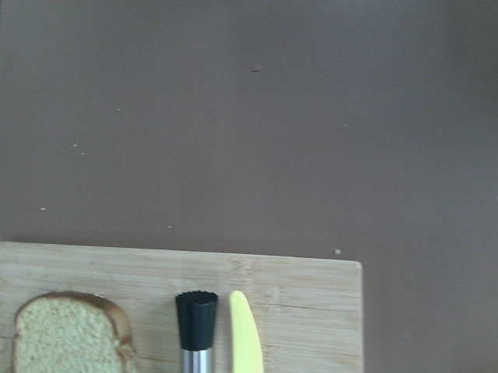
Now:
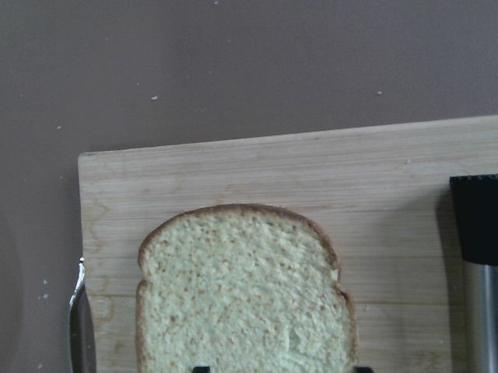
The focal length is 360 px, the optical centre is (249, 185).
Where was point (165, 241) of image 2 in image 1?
[29, 311]
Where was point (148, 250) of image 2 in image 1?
[20, 315]
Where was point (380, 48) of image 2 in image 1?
[172, 199]
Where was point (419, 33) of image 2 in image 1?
[193, 193]
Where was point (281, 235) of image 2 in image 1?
[91, 316]
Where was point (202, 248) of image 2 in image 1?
[49, 318]
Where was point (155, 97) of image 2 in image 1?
[43, 208]
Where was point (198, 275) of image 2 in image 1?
[46, 334]
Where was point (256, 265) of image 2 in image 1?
[77, 332]
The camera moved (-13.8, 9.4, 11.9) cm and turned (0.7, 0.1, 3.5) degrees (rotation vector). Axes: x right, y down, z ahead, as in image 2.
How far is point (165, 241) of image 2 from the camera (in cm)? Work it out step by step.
Same point in image 1: (29, 311)
Lens distortion: small
Corrected for the turn = (29, 311) rotated by (-0.7, -0.1, -3.5) degrees = (35, 329)
Parallax in x = 35 - 165 = -130 px
Pixels from centre = 35 - 249 = -214 px
Depth = (focal length × move right - pixels from centre × move ahead) / parallax = (360 × (-13.8) - (-214) × 11.9) / (-130) = (-4968 - (-2546.6)) / (-130) = -2421.4 / (-130) = 18.6 cm
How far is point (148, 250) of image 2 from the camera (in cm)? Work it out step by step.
Same point in image 1: (20, 315)
Lens distortion: small
Corrected for the turn = (20, 315) rotated by (-0.7, -0.1, -3.5) degrees = (27, 334)
Parallax in x = 27 - 148 = -121 px
Pixels from centre = 27 - 249 = -222 px
Depth = (focal length × move right - pixels from centre × move ahead) / parallax = (360 × (-13.8) - (-222) × 11.9) / (-121) = (-4968 - (-2641.8)) / (-121) = -2326.2 / (-121) = 19.2 cm
